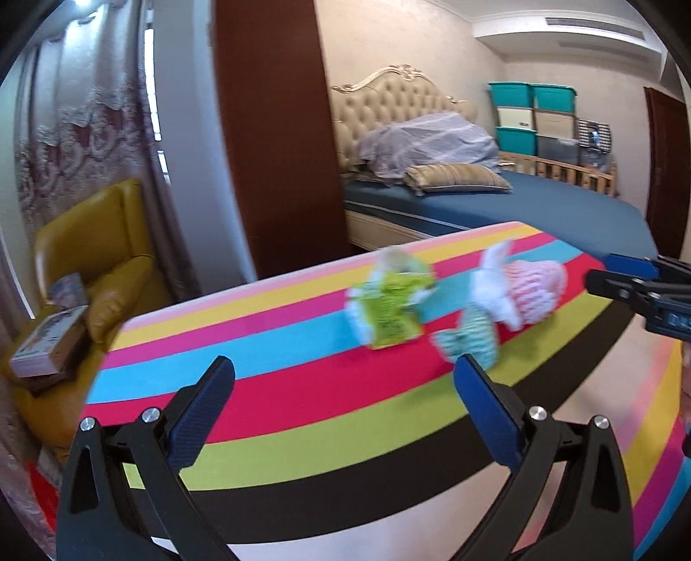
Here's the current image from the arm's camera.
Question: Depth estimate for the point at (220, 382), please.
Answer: It's roughly 9.4 centimeters from the lens.

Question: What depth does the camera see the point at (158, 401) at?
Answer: The camera is 20.5 centimeters from the point at (158, 401).

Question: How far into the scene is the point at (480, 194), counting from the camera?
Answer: The depth is 117.4 centimeters.

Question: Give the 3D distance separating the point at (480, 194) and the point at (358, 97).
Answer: Straight line: 119.9 centimeters.

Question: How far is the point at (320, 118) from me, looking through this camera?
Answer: Its depth is about 56.0 centimeters.

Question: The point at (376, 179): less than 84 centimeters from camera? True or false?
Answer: false

